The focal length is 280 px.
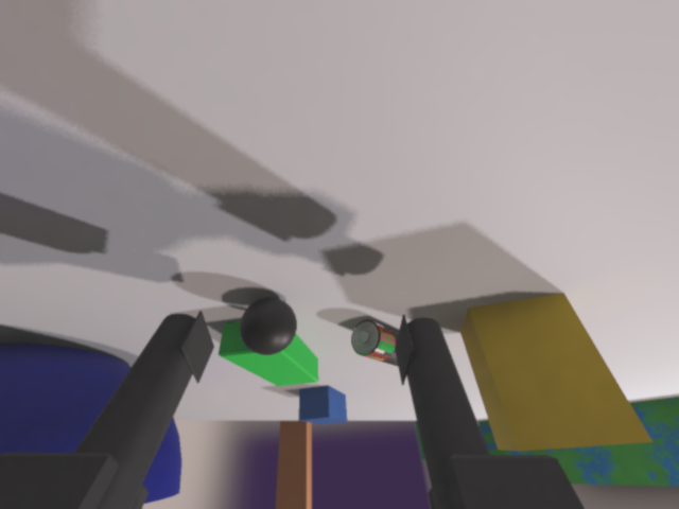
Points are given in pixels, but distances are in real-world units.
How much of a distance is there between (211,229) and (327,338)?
0.124 m

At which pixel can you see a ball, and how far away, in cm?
(267,326), 12.0 cm

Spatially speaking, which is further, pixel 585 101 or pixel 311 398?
pixel 311 398

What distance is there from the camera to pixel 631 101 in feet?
0.219

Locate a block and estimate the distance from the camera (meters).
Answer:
[271, 367], 0.172 meters

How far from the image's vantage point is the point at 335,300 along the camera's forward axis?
0.145m

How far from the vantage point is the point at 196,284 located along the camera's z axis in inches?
4.86

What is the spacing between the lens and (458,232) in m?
0.104

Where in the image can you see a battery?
(375, 341)

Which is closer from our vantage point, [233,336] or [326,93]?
[326,93]

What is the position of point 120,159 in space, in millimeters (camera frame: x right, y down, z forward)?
(-56, -24, 71)

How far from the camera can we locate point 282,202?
0.086 metres

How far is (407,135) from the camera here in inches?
2.77

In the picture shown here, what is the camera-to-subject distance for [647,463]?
73.7cm

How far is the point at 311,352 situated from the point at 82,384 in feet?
0.432

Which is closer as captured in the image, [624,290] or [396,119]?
[396,119]

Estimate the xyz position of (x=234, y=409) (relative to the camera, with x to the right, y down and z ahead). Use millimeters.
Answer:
(-166, 248, 441)

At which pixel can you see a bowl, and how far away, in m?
(68,404), 0.137 m

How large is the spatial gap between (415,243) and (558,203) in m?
0.049

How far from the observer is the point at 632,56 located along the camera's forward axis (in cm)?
5.9

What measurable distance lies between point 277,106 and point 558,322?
17.0 cm
